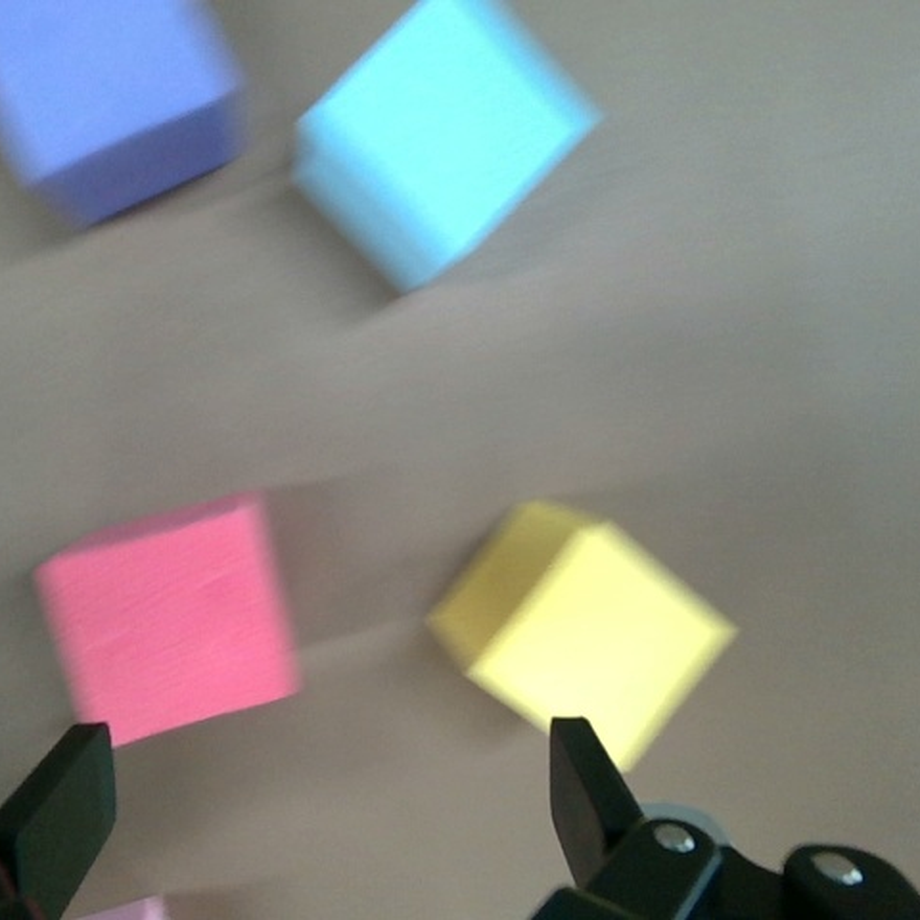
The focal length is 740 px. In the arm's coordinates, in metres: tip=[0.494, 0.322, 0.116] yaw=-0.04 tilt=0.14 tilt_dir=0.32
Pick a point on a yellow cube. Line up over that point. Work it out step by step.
Yellow cube: at (562, 618)
Where the gripper would land: (310, 597)
Offset right in the picture ≈ 0.079 m
Offset up in the picture ≈ 0.004 m
Picture right, in the arm's axes = (cos(yaw), sin(yaw)) = (cos(-0.04), sin(-0.04)) = (0.999, -0.040)
Picture up, in the arm's axes = (-sin(yaw), cos(yaw)) = (0.040, 0.999)
Move = offset right × picture right + offset up × picture up = 0.079 × (0.999, -0.040) + 0.004 × (0.040, 0.999) = (0.079, 0.001) m
New position = tip + move = (0.494, 0.322) + (0.079, 0.001) = (0.573, 0.323) m
Length of the move = √(0.079² + 0.001²) = 0.079 m
Already lined up (within 0.02 m)? 0.079 ≥ 0.02, so no
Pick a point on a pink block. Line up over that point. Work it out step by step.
Pink block: at (167, 618)
Where the gripper would land: (310, 597)
Offset right in the picture ≈ -0.044 m
Offset up in the picture ≈ 0.010 m (as if seen from straight overhead; perspective puts the point's pixel below the landing spot)
Picture right, in the arm's axes = (cos(yaw), sin(yaw)) = (cos(-0.04), sin(-0.04)) = (0.999, -0.040)
Picture up, in the arm's axes = (-sin(yaw), cos(yaw)) = (0.040, 0.999)
Move = offset right × picture right + offset up × picture up = -0.044 × (0.999, -0.040) + 0.010 × (0.040, 0.999) = (-0.044, 0.012) m
New position = tip + move = (0.494, 0.322) + (-0.044, 0.012) = (0.450, 0.334) m
Length of the move = √((-0.044)² + 0.012²) = 0.046 m
Already lined up (within 0.02 m)? 0.046 ≥ 0.02, so no
